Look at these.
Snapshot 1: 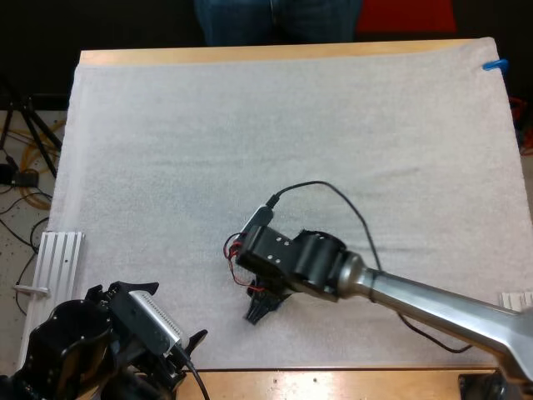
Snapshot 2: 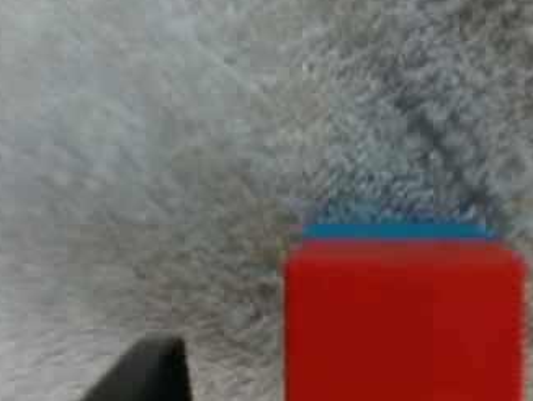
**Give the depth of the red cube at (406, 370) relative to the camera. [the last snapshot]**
163 millimeters

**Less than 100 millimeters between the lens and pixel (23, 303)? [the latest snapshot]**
no

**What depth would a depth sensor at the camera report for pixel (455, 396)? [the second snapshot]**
162 millimeters

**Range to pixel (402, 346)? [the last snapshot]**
162 millimeters

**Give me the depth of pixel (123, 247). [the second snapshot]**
247 millimeters

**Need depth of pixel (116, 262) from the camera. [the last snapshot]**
247 millimeters

